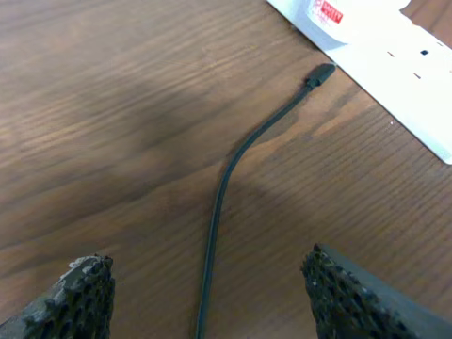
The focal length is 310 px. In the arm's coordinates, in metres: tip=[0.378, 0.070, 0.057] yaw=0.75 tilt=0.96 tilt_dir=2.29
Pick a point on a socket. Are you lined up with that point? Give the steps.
Socket: pixel (398, 61)
Going straight down, the gripper lands at: (192, 306)
Error right in the picture ≈ 0.144 m
Error up in the picture ≈ 0.159 m
Picture right, in the arm's axes = (cos(yaw), sin(yaw)) = (cos(0.75), sin(0.75)) = (0.732, 0.682)
Picture up, in the arm's axes = (-sin(yaw), cos(yaw)) = (-0.682, 0.732)
Move = error right × picture right + error up × picture up = 0.144 × (0.732, 0.682) + 0.159 × (-0.682, 0.732) = (-0.003, 0.215) m
Goal = tip + move = (0.378, 0.070) + (-0.003, 0.215) = (0.375, 0.285) m
Distance to move = √((-0.003)² + 0.215²) = 0.215 m
Lined up (within 0.02 m)? 0.215 ≥ 0.02, so no
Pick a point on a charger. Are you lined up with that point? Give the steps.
Charger: pixel (224, 184)
Going straight down, the gripper lands at: (192, 306)
Error right in the picture ≈ 0.018 m
Error up in the picture ≈ 0.069 m
Picture right, in the arm's axes = (cos(yaw), sin(yaw)) = (cos(0.75), sin(0.75)) = (0.732, 0.682)
Picture up, in the arm's axes = (-sin(yaw), cos(yaw)) = (-0.682, 0.732)
Move = error right × picture right + error up × picture up = 0.018 × (0.732, 0.682) + 0.069 × (-0.682, 0.732) = (-0.034, 0.063) m
Goal = tip + move = (0.378, 0.070) + (-0.034, 0.063) = (0.344, 0.133) m
Distance to move = √((-0.034)² + 0.063²) = 0.072 m
Lined up (within 0.02 m)? 0.072 ≥ 0.02, so no
